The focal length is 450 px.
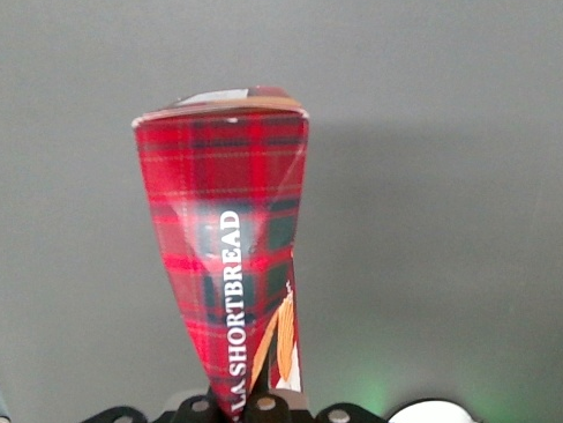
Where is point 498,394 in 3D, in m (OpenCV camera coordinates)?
(0.344, 0.290, 0.704)

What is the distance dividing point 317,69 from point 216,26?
11.9cm

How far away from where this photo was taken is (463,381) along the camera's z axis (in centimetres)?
69.1

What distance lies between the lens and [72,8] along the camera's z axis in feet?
1.529

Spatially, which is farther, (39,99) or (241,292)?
(39,99)

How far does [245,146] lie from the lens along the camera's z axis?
0.101 meters

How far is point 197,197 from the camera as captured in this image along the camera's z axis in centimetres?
10.3

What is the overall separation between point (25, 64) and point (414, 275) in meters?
0.539

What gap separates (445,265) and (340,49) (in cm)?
31.6

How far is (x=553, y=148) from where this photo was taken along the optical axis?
0.543 metres

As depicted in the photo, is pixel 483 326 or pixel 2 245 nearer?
pixel 2 245

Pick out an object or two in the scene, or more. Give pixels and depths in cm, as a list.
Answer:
- red cookie box [229,274]: 10.8 cm

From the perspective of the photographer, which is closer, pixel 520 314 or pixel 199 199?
pixel 199 199

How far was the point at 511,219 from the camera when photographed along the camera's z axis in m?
0.580

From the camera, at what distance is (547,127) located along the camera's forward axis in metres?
0.533

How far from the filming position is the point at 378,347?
25.92 inches

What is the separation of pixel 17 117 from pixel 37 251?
0.176m

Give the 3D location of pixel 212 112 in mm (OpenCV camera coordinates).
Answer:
(-15, -22, 99)
